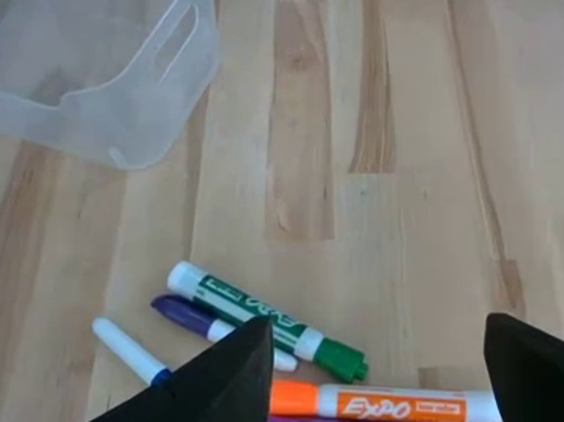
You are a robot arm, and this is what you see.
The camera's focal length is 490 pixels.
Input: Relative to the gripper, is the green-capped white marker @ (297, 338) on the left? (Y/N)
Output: Y
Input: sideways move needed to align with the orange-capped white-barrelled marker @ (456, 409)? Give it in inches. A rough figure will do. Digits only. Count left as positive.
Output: -2
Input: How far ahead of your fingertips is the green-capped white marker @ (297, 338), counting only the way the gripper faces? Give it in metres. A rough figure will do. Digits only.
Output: 0.13
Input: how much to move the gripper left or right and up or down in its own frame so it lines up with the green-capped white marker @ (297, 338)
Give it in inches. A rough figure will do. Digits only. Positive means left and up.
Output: (1, -3)
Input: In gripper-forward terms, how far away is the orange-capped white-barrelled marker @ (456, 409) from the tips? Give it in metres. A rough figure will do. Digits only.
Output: 0.10
